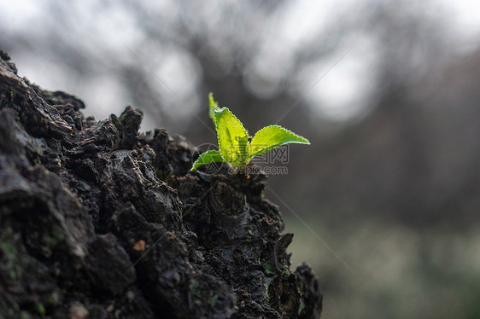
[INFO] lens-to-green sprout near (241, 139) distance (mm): 105
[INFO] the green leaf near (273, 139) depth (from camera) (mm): 106
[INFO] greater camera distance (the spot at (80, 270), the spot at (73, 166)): spot at (73, 166)
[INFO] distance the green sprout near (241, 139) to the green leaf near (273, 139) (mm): 11
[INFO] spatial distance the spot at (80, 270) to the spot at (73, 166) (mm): 34
